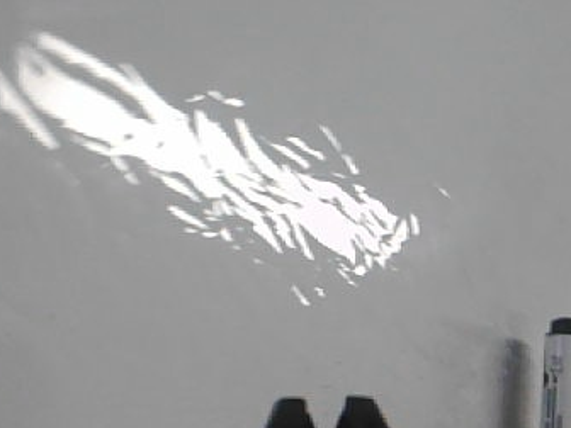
How far into the scene is the surface at <559, 248>, counting from the camera (m)? I'd estimate 0.346 m.
Depth reading at the surface at <456, 384> (m)? About 0.299 m from the camera.
Of the surface at <85, 38> and the surface at <471, 274>, which sits deeper in the scene? The surface at <471, 274> is farther.
How much farther into the scene does the surface at <349, 123> lie than the surface at <43, 179> (m)? The surface at <349, 123> is 0.064 m farther back.
Give the 3D distance separating the surface at <559, 248> and the surface at <471, 274>. Use m. roughly 0.054 m
distance from the surface at <456, 384> to the surface at <349, 123> (m)? About 0.102 m apart.
Measure the straight-line distance from the surface at <512, 242> to the surface at <85, 38>. Use m. Around 0.181 m, point to point.
